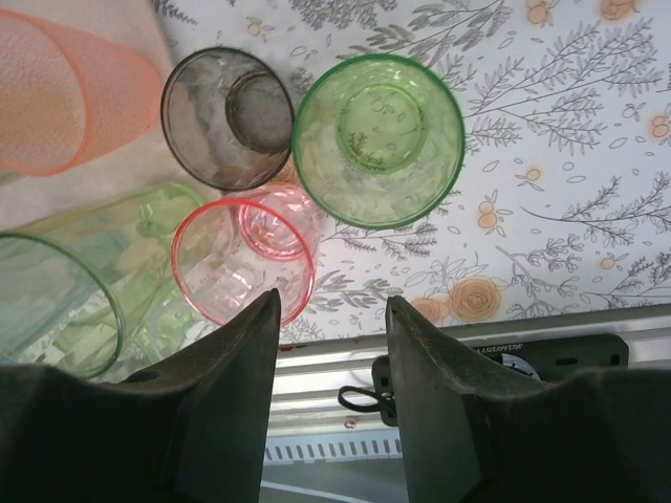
Q1. Which way should I jog the tool to line it up with the translucent pink tumbler at <250, 243>, left or right?
A1. left

Q2. Advance the TCP 20 cm along its approach direction: would it remain short of the translucent pink tumbler at <250, 243>?
A2. no

